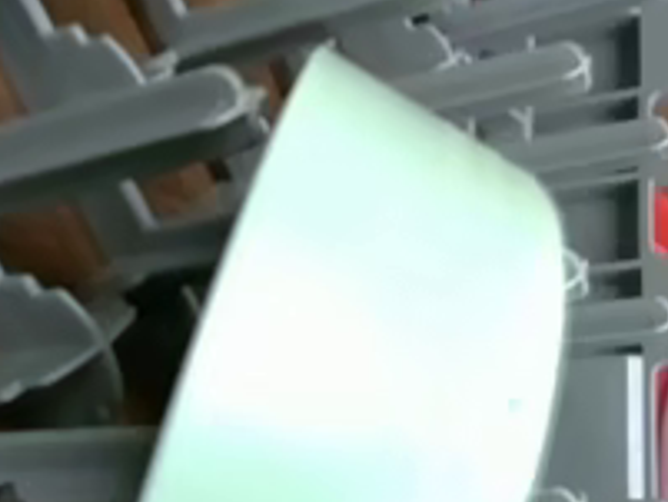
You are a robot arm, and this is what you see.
Between the point at x=41, y=437 and the point at x=666, y=480, the one lying at greater depth is the point at x=666, y=480.
Between the point at x=4, y=297 and the point at x=164, y=118, the one lying at greater depth is the point at x=4, y=297.
The point at x=117, y=251 is at a depth of 9.9 in.
The point at x=34, y=61 has a depth from the camera of 9.3 in.
The camera's distance to the point at x=31, y=64 comes out to 9.3 in.
The direct distance between the point at x=117, y=251 and the point at x=41, y=437 works out to 3.5 in.
A straight line from the point at x=4, y=297 to the point at x=666, y=480 would be 8.2 in long.
